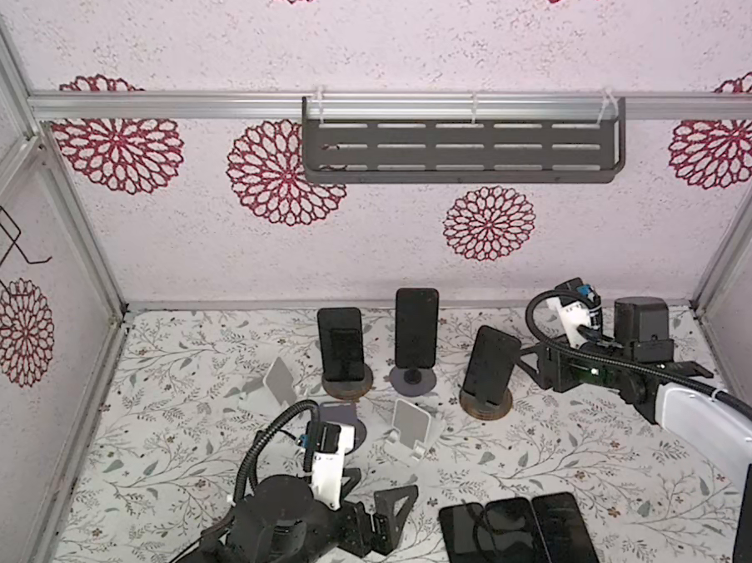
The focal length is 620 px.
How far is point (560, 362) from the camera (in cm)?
82.7
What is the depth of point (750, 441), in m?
0.554
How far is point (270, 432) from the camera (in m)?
0.551
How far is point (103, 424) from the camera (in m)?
1.073
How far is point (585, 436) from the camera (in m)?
1.048
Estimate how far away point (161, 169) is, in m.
1.046
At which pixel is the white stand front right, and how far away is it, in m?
(408, 437), 0.991 m
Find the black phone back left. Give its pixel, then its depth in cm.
(342, 345), 115.5 cm
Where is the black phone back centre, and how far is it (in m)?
(417, 316), 1.021 m
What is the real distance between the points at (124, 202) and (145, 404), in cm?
35.9
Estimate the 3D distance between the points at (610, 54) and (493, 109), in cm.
18.2
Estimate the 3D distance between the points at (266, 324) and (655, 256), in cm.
77.2
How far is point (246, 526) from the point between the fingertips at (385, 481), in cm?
23.9
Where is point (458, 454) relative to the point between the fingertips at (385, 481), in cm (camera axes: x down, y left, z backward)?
0.6, -12.1, -26.3
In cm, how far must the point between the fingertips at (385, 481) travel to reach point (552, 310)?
32.9
